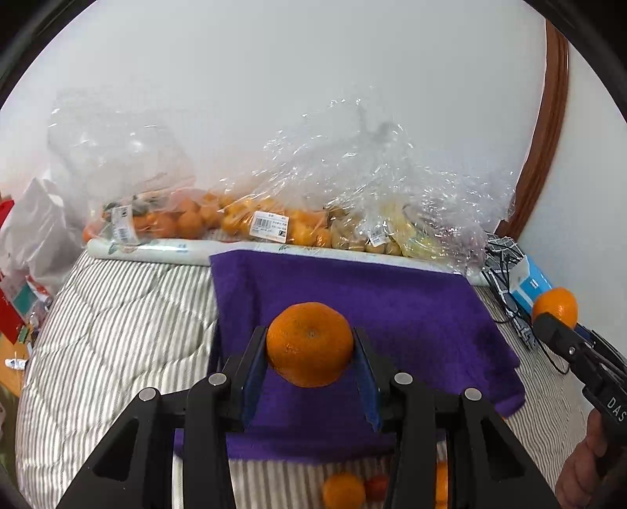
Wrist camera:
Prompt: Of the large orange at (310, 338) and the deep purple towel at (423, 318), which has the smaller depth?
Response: large orange

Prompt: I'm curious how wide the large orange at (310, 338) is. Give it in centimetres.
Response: 3.8

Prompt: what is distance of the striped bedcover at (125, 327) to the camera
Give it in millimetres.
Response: 201

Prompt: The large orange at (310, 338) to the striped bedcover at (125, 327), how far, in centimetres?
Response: 23.0

